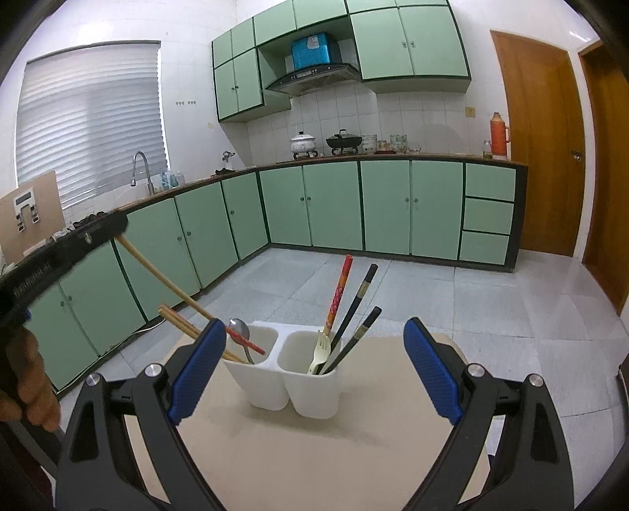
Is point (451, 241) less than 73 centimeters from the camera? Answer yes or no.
no
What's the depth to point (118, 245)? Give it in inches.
41.0
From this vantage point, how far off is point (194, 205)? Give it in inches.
57.9
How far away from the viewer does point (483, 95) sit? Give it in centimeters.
125.7
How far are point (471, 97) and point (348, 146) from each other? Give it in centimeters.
117.3
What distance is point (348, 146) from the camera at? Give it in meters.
1.769
